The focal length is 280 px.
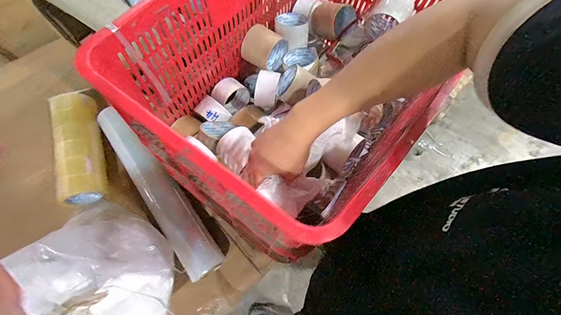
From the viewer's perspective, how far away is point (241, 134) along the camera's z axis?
0.554m

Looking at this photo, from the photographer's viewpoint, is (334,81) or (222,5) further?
(222,5)

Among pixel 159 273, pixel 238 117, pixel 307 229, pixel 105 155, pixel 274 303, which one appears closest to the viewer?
pixel 307 229

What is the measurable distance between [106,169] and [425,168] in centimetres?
152.4

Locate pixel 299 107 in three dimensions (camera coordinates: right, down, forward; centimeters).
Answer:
(2.8, -7.2, 40.7)

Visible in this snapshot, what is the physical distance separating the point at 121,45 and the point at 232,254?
0.518m

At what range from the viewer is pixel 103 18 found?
20.63 inches

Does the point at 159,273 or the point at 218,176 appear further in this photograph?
the point at 159,273

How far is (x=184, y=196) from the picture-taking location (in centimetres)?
70.7

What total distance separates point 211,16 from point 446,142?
1.580 m

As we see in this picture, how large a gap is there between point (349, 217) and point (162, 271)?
0.363 meters

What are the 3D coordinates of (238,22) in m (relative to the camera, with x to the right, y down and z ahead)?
(-0.090, -0.288, 0.599)

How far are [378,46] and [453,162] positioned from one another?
4.984 ft

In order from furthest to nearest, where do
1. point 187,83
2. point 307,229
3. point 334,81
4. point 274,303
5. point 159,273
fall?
1. point 274,303
2. point 187,83
3. point 159,273
4. point 334,81
5. point 307,229

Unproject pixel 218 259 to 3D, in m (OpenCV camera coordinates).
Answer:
(-0.144, 0.238, 0.655)

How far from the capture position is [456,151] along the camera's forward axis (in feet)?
5.345

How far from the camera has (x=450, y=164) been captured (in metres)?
1.600

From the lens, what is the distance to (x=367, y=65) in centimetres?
37.3

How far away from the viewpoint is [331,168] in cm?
53.4

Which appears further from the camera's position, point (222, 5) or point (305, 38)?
point (305, 38)

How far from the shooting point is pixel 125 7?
0.550 m

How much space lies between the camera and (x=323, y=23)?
2.321 feet

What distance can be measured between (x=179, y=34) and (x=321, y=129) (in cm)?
30.8
